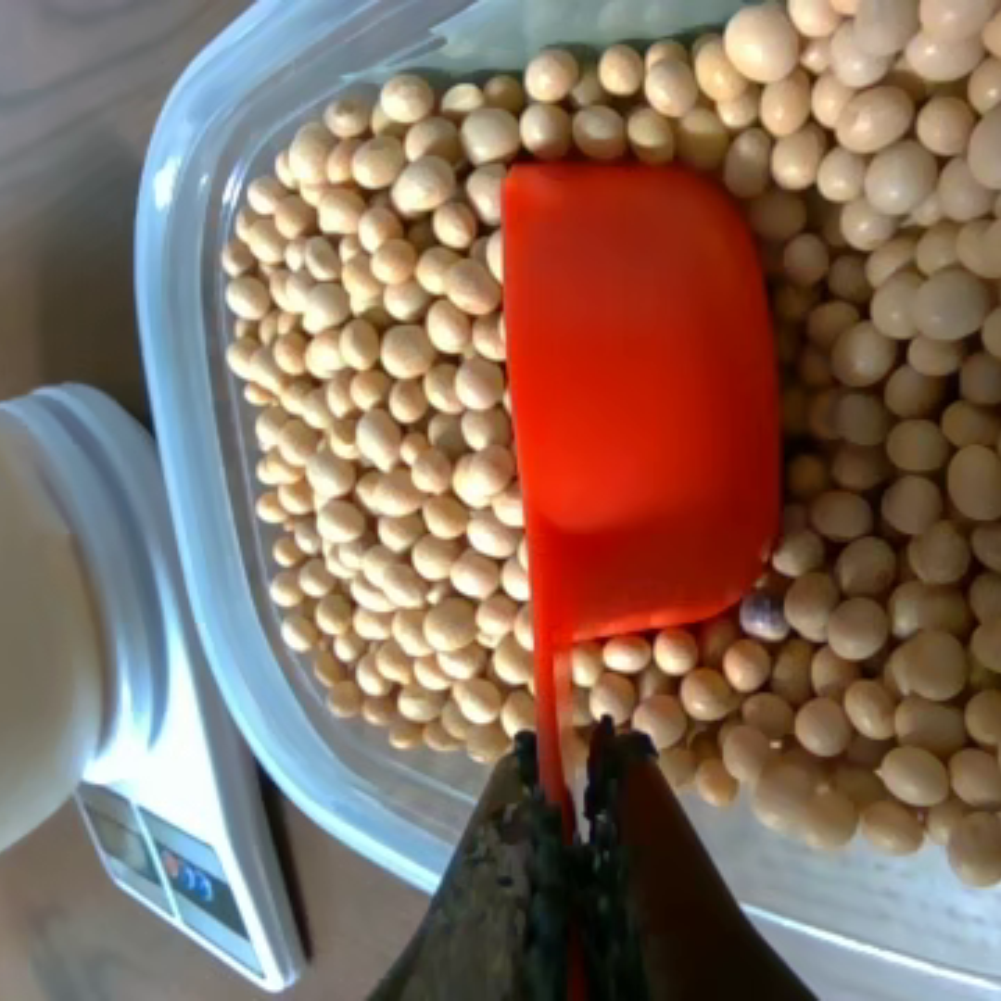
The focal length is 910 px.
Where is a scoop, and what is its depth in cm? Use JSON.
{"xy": [638, 321], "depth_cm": 9.7}
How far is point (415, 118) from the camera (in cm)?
11.6
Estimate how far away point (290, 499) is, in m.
0.147
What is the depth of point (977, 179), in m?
0.079
